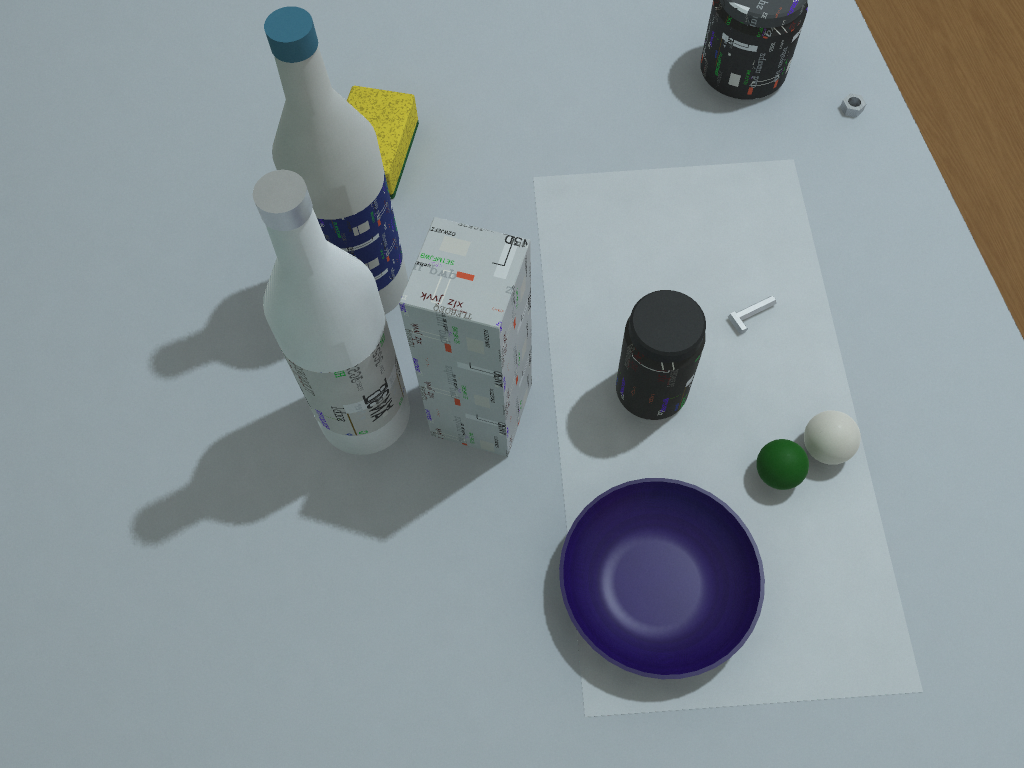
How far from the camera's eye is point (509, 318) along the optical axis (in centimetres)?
63.0

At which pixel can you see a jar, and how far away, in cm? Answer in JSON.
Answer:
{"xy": [660, 354], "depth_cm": 70.4}

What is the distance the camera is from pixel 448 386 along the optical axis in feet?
2.311

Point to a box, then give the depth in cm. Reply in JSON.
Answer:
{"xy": [471, 332], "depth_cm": 61.8}

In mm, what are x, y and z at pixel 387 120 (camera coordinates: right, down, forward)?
(-115, -243, 901)

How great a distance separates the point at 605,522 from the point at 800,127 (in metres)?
0.447

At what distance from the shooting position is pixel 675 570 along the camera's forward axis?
748mm

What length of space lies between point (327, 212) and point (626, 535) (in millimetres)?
333

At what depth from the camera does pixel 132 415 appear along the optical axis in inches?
32.27

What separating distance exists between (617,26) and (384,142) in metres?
0.289

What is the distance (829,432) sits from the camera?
75.4 centimetres

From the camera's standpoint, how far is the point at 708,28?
0.921 m

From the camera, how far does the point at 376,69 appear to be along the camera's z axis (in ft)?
3.219

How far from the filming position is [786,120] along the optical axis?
0.941 metres

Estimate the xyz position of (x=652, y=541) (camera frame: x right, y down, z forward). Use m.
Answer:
(0.109, 0.122, 0.758)

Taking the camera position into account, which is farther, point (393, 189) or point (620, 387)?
point (393, 189)

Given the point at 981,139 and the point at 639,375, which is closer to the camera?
the point at 639,375

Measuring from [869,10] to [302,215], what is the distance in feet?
6.277

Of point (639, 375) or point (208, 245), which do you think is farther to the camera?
point (208, 245)
